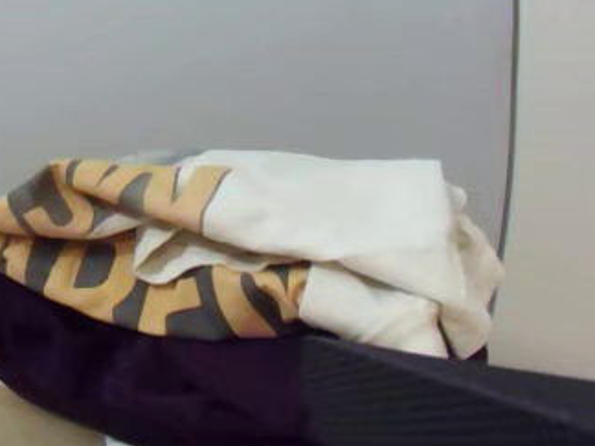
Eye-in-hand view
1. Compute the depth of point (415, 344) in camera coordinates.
Approx. 28.8 cm
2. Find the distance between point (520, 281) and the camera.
Approx. 82.4 cm
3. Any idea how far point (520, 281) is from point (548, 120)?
Approx. 21.4 cm
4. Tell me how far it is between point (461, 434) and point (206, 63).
Approx. 62.4 cm
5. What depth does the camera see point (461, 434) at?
Approx. 7.1 cm
